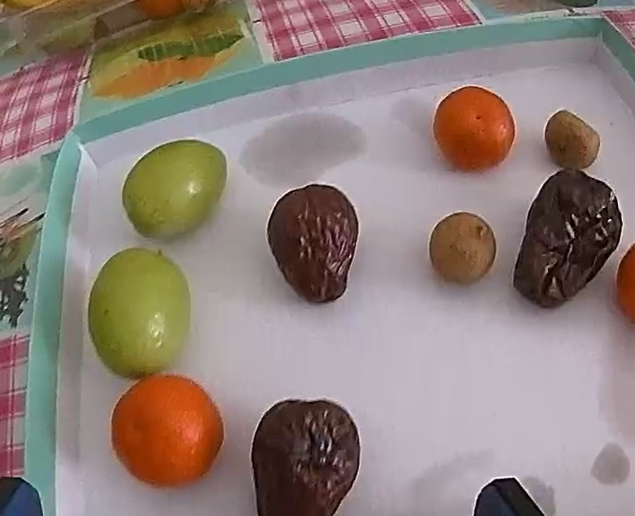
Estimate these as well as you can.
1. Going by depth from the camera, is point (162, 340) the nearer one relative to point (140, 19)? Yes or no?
Yes
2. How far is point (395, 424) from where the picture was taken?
Around 0.188 metres
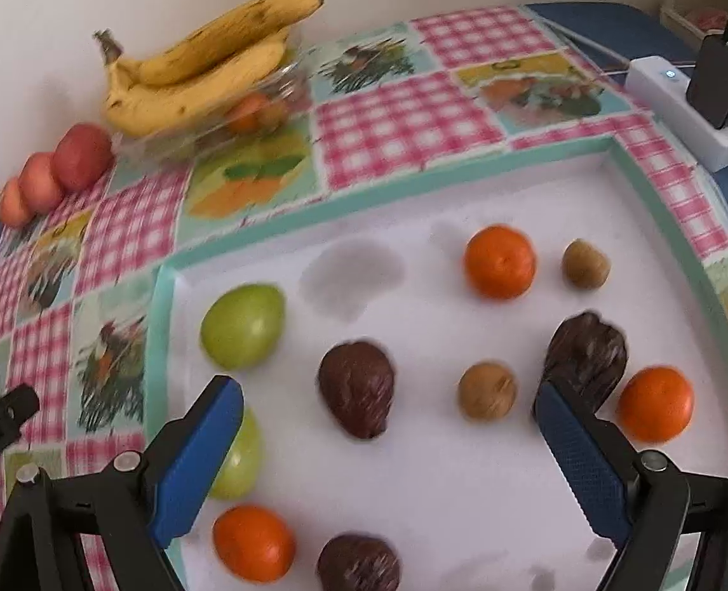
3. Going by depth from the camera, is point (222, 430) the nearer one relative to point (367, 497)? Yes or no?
Yes
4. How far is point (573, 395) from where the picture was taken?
Around 0.091 metres
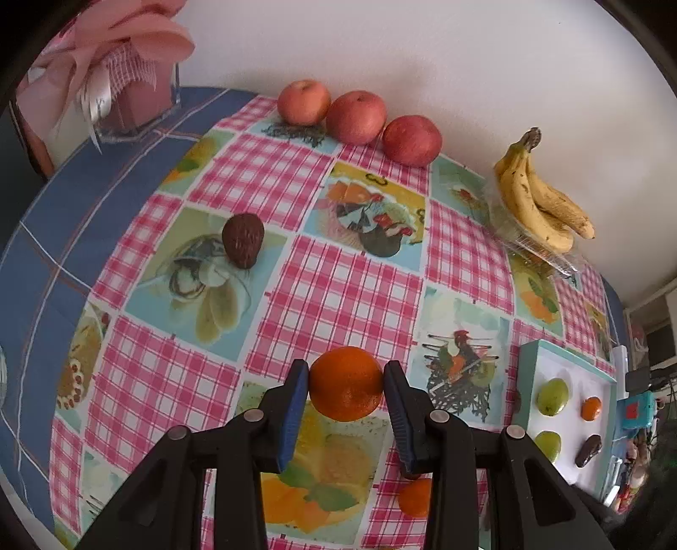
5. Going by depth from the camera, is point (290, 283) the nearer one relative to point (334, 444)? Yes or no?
No
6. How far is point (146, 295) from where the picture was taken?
Around 0.166 metres
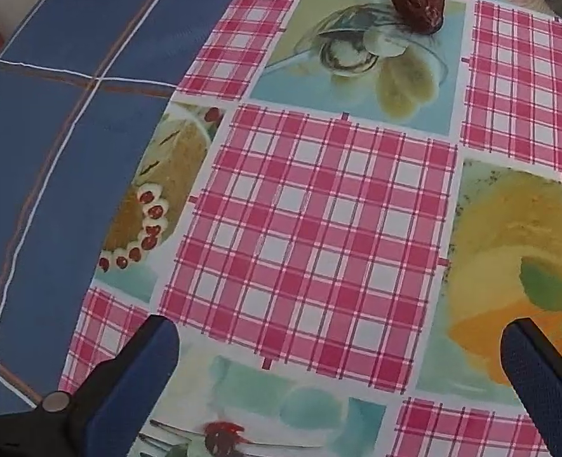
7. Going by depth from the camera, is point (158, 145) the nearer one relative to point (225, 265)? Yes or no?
No
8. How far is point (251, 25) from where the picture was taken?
Around 0.229 metres
